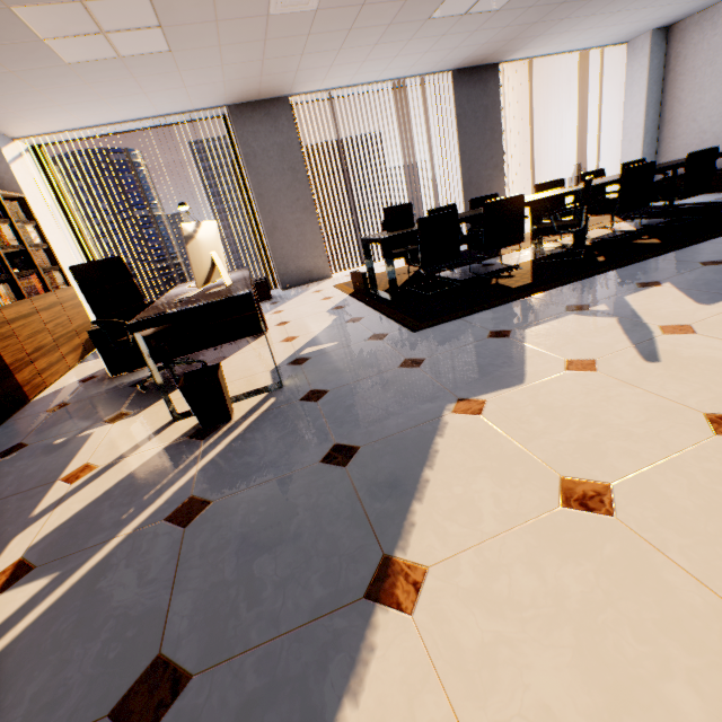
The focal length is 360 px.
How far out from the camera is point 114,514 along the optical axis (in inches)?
69.8

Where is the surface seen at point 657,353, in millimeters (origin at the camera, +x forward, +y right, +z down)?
(2074, 1702, -42)

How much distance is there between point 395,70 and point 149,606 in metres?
7.35

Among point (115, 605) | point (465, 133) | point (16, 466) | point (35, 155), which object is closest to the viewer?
point (115, 605)

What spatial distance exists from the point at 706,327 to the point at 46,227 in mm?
7539

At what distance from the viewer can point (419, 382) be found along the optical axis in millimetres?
2355

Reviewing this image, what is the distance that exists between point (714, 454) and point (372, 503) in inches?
51.5

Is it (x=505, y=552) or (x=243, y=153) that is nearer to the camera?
(x=505, y=552)

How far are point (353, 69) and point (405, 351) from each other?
5.01 m

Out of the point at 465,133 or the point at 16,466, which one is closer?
the point at 16,466

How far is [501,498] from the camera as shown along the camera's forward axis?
1376mm

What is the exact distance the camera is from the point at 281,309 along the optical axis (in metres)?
5.32

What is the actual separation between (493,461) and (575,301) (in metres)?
2.21

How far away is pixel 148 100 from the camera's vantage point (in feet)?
16.0

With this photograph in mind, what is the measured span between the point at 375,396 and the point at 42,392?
13.1 feet

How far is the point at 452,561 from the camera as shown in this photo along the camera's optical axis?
1185 mm

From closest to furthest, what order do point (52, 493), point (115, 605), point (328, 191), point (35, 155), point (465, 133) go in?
point (115, 605)
point (52, 493)
point (35, 155)
point (465, 133)
point (328, 191)

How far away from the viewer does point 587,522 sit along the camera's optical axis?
3.97 ft

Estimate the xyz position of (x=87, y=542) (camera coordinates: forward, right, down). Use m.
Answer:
(1.64, -1.24, 0.82)

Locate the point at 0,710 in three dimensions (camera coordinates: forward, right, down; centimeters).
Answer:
(106, -106, 102)

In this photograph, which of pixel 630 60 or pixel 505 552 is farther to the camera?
pixel 630 60

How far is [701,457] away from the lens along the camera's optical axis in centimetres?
135

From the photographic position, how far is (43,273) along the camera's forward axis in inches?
186
